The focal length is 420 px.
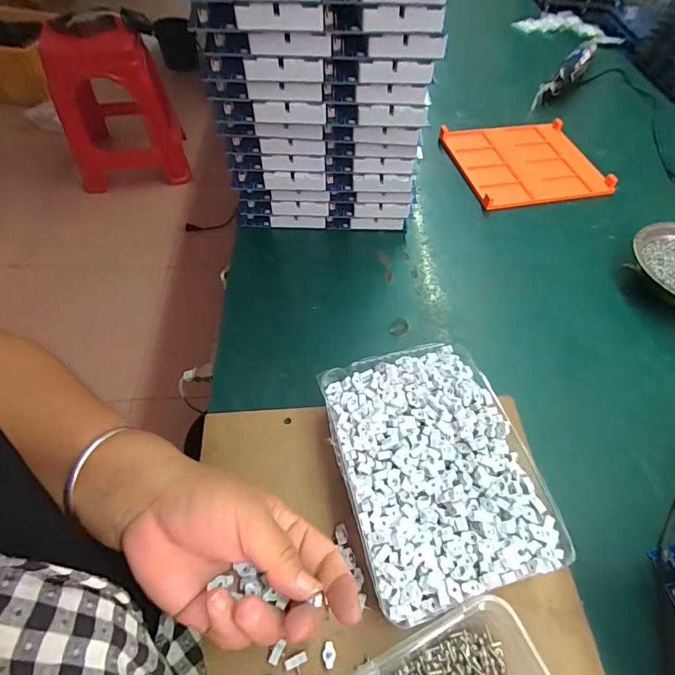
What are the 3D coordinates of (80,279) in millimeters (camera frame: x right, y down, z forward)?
(-984, -220, 1727)

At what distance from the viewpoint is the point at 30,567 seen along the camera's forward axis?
0.575 ft

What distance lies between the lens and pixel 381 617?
27.4 cm

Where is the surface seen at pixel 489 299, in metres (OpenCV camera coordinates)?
(0.158, -0.039, 0.430)

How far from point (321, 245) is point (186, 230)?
1362 mm

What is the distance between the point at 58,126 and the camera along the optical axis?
200.2cm

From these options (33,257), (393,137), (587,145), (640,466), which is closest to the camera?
(640,466)

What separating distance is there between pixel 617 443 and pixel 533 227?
10.85 inches

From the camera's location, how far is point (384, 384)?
328 millimetres

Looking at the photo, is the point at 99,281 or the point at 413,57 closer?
the point at 413,57

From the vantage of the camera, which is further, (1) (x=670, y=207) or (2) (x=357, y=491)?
(1) (x=670, y=207)

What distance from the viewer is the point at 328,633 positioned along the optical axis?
0.271 meters

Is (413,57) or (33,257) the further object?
(33,257)

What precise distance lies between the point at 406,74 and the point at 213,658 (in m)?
0.442

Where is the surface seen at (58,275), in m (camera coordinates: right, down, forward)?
(-1.061, -0.234, 1.723)

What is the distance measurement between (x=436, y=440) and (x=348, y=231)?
28.7 cm

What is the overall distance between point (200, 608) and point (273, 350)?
8.60 inches

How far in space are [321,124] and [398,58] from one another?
0.289ft

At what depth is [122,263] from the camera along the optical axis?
68.59 inches

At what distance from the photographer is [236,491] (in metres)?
0.240

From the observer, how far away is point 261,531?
0.749ft

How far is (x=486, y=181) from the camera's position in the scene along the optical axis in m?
0.551

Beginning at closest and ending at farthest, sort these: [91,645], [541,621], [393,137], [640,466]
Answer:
[91,645], [541,621], [640,466], [393,137]
